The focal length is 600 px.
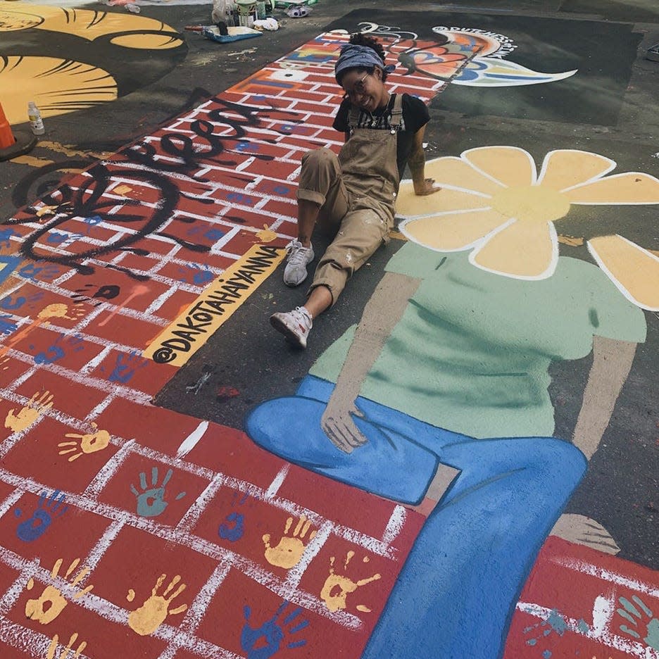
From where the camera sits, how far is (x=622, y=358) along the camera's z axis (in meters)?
2.62

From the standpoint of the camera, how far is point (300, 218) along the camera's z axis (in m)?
3.01

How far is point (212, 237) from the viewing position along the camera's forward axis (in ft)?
11.3

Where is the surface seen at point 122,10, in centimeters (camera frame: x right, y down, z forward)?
(-269, -414, 783)

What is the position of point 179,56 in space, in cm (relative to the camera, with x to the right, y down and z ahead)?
(-157, -285, 630)

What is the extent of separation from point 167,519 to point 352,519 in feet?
2.04

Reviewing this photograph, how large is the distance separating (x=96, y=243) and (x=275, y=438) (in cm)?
178

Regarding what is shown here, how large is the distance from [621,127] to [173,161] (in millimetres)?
3425

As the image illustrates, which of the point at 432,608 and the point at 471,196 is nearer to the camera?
the point at 432,608

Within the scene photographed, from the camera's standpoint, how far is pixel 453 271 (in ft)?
10.4

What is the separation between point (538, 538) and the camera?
6.43 feet

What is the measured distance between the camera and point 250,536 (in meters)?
1.98

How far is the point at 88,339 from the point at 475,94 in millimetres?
4083

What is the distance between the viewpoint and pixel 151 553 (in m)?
1.94

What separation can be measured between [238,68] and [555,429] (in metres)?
4.95

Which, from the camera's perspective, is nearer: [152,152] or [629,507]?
[629,507]

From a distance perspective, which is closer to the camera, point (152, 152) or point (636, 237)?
point (636, 237)

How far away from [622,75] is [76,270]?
524 centimetres

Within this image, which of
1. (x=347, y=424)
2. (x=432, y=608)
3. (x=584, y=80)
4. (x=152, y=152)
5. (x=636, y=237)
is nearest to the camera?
(x=432, y=608)

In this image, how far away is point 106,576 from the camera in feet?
6.17

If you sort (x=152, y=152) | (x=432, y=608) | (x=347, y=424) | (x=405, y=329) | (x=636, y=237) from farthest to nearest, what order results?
(x=152, y=152)
(x=636, y=237)
(x=405, y=329)
(x=347, y=424)
(x=432, y=608)

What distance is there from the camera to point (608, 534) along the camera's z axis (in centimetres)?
197

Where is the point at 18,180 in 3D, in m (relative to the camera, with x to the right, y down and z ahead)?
(-2.07, -0.99, 4.01)
